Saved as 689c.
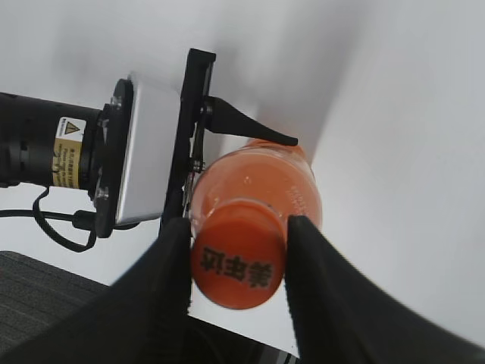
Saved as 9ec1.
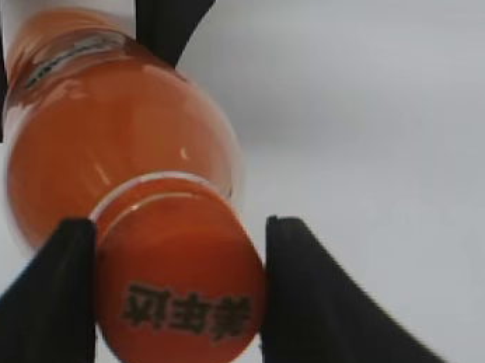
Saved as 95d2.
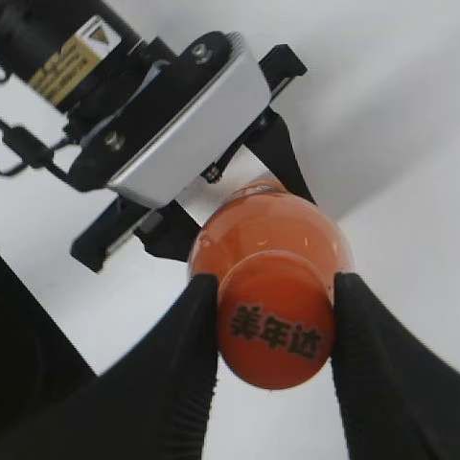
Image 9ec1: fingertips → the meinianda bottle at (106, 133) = 3.5cm
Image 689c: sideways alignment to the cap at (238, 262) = left: 0.1cm
